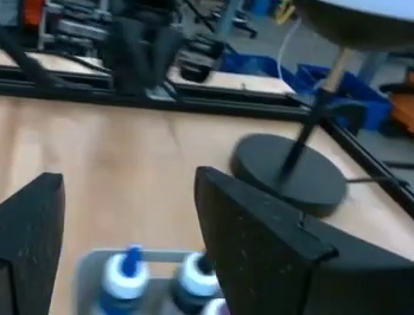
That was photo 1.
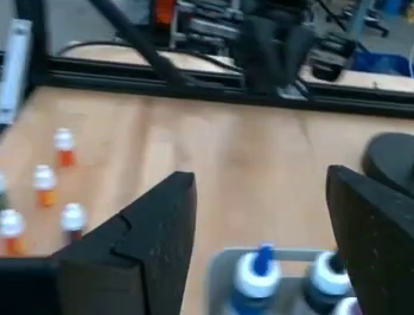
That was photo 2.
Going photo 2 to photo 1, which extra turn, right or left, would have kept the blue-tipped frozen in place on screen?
Left
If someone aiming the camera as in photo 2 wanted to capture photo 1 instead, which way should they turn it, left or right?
Right
